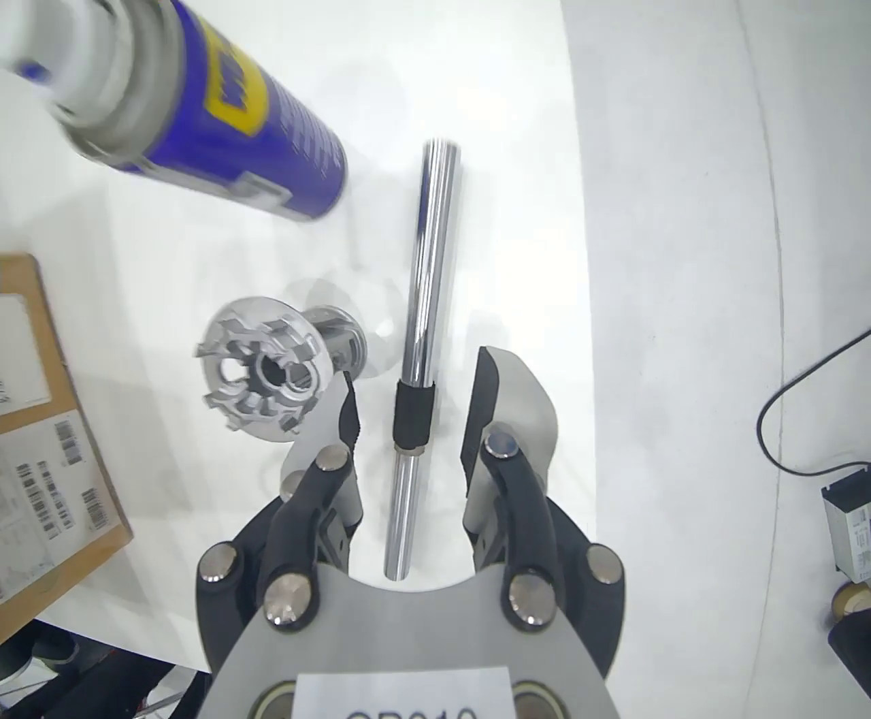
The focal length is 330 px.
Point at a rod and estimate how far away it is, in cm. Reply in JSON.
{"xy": [428, 273], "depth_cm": 14.5}
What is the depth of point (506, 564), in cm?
6.4
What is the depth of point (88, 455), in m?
0.242
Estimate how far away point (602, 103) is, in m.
0.591
